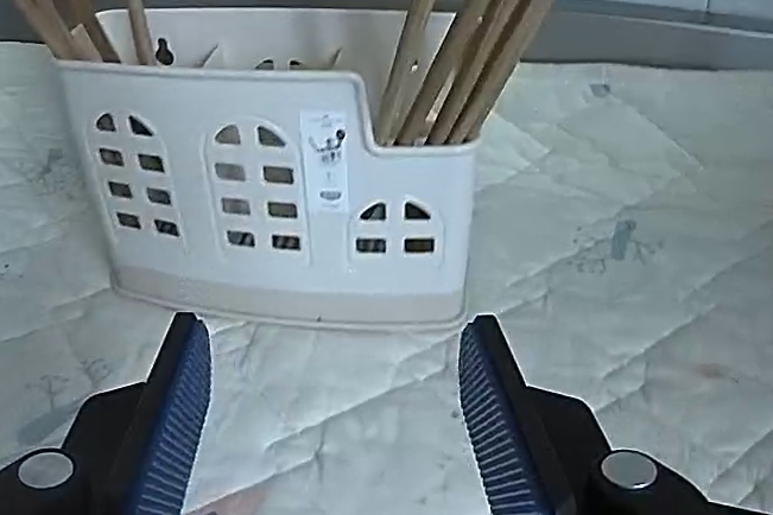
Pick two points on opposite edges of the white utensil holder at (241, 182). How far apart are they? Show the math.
Physical size: about 15.7 cm
Edges: (262, 320), (270, 9)
Apparent size = sqrt((270 - 262)^2 + (320 - 9)^2) = 311 px
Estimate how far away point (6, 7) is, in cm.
51.9
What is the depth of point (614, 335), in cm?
34.4
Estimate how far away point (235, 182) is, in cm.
32.7
